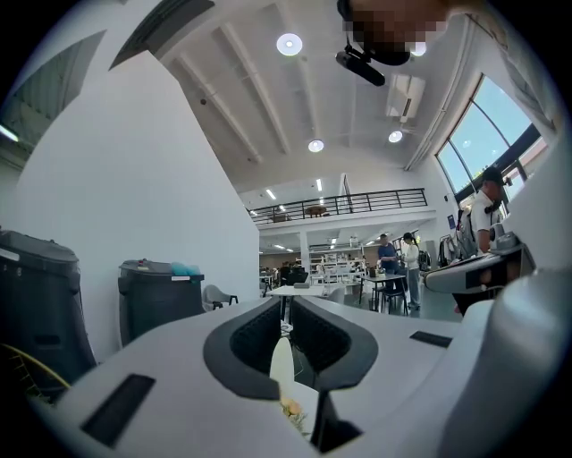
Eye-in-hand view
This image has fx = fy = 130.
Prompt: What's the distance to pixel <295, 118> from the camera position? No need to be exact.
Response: The depth is 4.0 m.

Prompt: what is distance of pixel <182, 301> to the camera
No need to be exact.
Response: Roughly 0.7 m from the viewpoint.

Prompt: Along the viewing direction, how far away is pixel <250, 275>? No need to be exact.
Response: Depth: 2.9 m.

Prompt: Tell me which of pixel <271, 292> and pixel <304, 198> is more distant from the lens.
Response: Looks like pixel <304, 198>.

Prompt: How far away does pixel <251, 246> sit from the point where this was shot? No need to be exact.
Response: 3.1 m, roughly.

